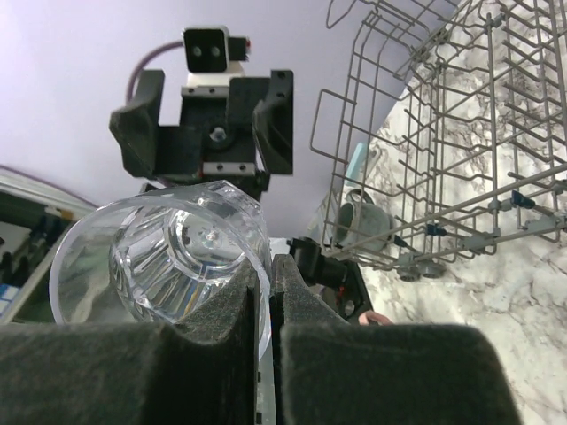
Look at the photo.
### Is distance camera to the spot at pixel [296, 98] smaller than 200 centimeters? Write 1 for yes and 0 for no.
1

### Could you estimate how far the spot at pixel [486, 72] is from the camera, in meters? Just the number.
0.534

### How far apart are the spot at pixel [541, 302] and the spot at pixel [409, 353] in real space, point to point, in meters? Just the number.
0.428

